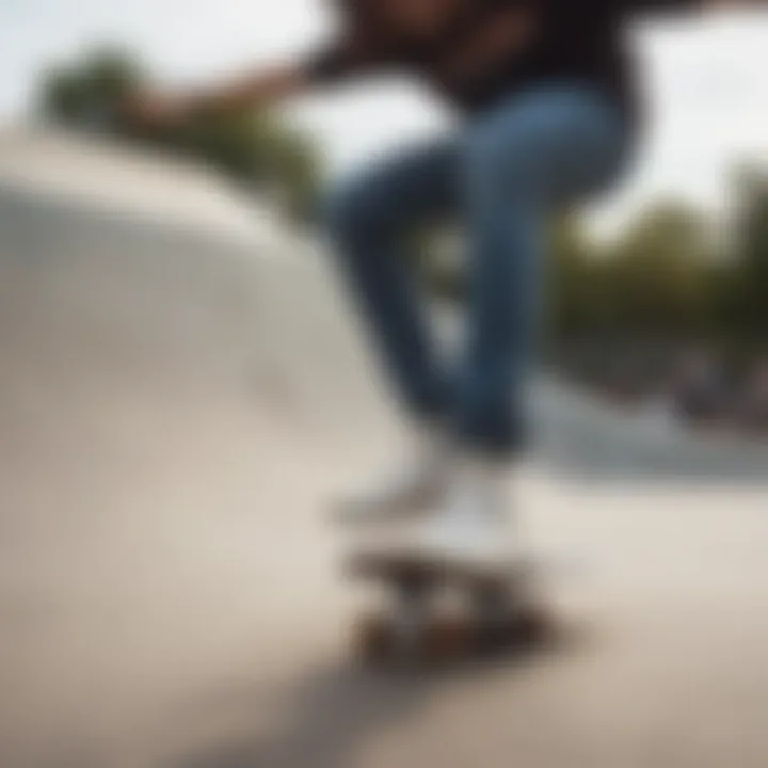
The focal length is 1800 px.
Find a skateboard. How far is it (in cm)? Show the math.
Location: (447, 609)
Opposite edges: (364, 616), (549, 611)
Size in the image = sqrt((549 - 364)^2 + (616 - 611)^2) = 185 px
True size ≈ 36.5 cm
Depth = focal length * true size / size in the image = 1800 * 36.5 / 185 = 355.1 cm
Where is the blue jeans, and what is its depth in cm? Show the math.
Location: (499, 254)
Opposite edges: (413, 414), (541, 88)
Size in the image = sqrt((541 - 413)^2 + (414 - 88)^2) = 350 px
True size ≈ 65.9 cm
Depth = focal length * true size / size in the image = 1800 * 65.9 / 350 = 338.9 cm
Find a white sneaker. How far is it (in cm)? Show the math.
Location: (470, 522)
Opposite edges: (446, 566), (501, 463)
Size in the image = sqrt((501 - 446)^2 + (566 - 463)^2) = 117 px
True size ≈ 22.5 cm
Depth = focal length * true size / size in the image = 1800 * 22.5 / 117 = 346.2 cm
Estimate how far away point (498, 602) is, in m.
3.57
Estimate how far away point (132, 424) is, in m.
3.96
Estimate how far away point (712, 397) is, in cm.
367.0
